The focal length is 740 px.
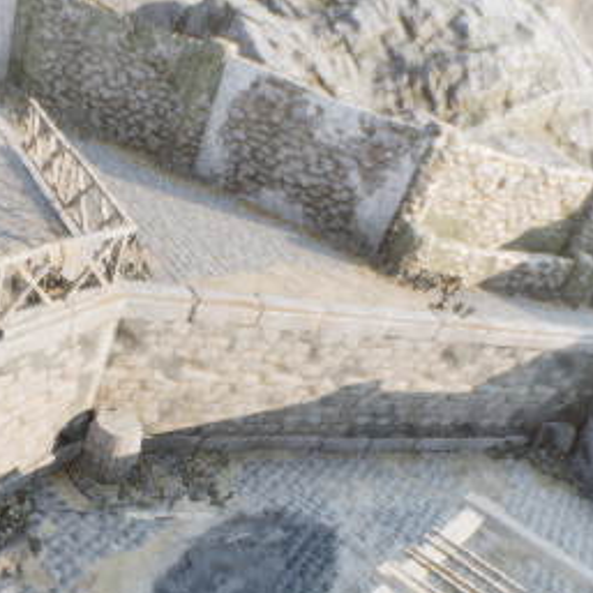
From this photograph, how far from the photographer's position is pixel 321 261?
18.2m

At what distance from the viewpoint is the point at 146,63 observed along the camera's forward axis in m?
21.2

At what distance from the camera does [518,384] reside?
64.2 ft

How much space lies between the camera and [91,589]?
1043 centimetres

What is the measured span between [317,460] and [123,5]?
1562cm

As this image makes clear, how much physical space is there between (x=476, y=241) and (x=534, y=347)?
361 cm

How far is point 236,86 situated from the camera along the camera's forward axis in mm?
20420

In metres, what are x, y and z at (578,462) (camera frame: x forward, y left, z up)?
(20.42, -7.03, -4.44)

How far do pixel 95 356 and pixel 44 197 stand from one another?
4.61 m

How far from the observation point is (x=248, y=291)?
1483 centimetres

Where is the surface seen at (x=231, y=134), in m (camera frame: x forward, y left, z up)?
(20.68, 1.86, 4.03)

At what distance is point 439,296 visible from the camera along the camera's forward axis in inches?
746

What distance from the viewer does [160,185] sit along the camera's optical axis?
63.6 ft

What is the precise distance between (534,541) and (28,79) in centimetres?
1919

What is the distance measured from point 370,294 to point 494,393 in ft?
14.7

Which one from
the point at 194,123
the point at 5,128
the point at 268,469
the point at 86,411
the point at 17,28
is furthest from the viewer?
the point at 17,28

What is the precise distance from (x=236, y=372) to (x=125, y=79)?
10.7 metres

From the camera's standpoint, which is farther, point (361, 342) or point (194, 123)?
point (194, 123)

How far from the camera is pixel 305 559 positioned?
13211mm

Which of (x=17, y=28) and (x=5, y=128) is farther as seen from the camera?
(x=17, y=28)

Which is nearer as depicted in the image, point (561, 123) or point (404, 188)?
point (404, 188)

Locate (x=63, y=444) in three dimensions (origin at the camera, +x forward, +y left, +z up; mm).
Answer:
(12874, 4258, -2666)

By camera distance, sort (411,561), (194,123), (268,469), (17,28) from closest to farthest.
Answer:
(411,561) < (268,469) < (194,123) < (17,28)
